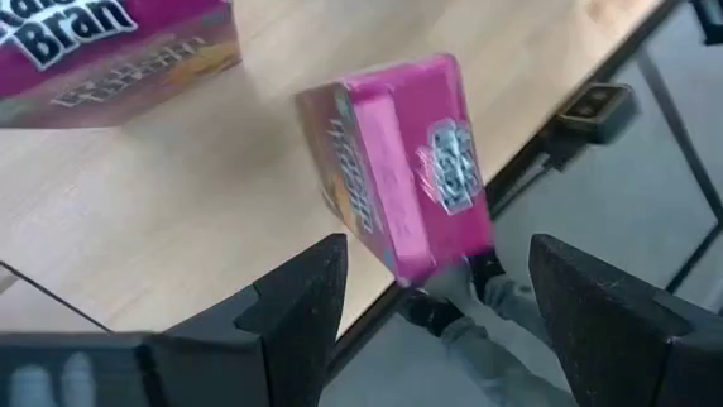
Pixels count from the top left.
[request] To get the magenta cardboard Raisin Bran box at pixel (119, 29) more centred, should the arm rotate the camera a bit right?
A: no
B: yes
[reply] A
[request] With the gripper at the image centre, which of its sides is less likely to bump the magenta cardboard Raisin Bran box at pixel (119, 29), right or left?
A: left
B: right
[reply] B
